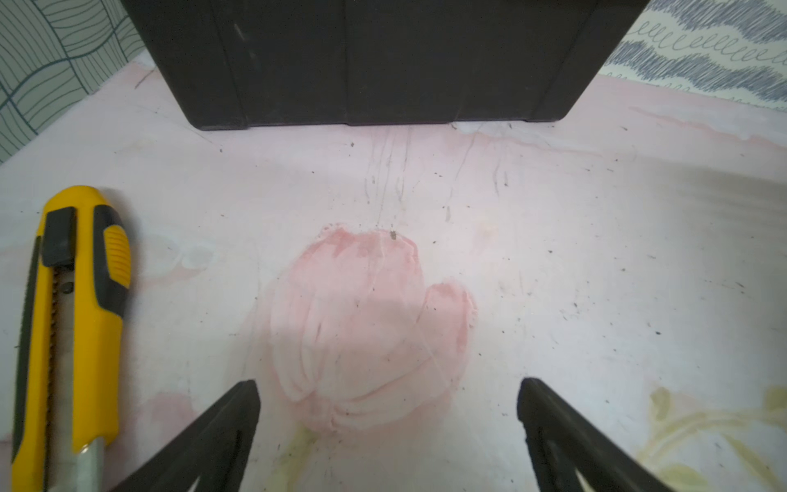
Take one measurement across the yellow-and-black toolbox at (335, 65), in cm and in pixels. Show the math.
Actual size ≈ 31.4 cm
Endpoints: (157, 65), (602, 65)
Size in pixels = 602 − 157 = 445 px
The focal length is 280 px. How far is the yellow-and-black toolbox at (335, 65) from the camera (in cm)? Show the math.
Distance = focal length × actual size ÷ size in pixels = 280 × 31.4 ÷ 445 = 19.8 cm
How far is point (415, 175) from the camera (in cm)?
21.3
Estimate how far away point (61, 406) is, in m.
0.11
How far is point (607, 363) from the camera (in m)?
0.15
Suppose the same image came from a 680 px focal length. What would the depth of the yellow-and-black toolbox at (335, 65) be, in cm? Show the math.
Distance = focal length × actual size ÷ size in pixels = 680 × 31.4 ÷ 445 = 48.0 cm
